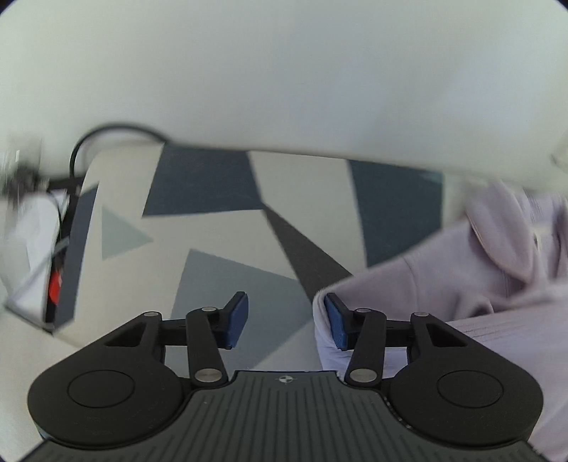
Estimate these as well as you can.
what is distance of the spot at x=149, y=331 to the camera

about 8.0 cm

Depth reading at the spot at x=421, y=144?

about 23.6 cm

Compared with the spot at x=200, y=177, is the spot at x=193, y=307 closer to the camera?

yep

Which is nearest the camera out of the spot at x=205, y=187 and the spot at x=229, y=77?

the spot at x=229, y=77

